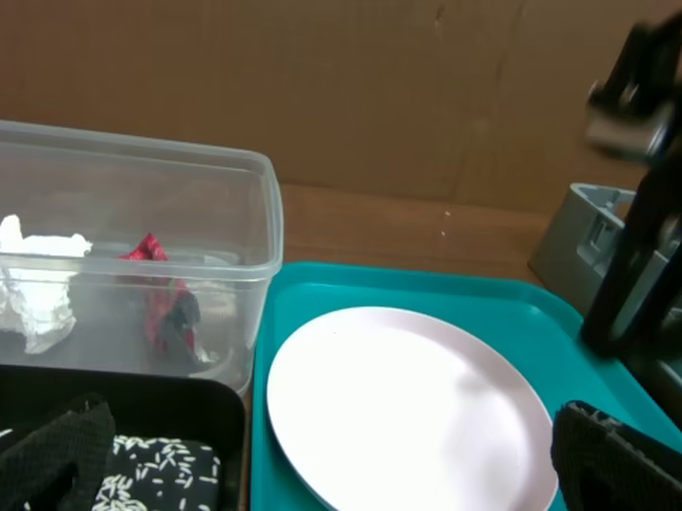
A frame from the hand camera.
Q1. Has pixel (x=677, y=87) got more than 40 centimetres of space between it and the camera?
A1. No

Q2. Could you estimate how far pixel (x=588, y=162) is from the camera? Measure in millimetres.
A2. 671 millimetres

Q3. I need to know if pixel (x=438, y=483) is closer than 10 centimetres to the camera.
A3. No

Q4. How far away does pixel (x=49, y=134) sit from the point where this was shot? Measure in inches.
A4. 13.8 inches

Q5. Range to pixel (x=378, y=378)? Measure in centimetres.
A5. 32.6 centimetres

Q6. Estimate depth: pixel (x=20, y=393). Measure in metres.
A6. 0.240 metres

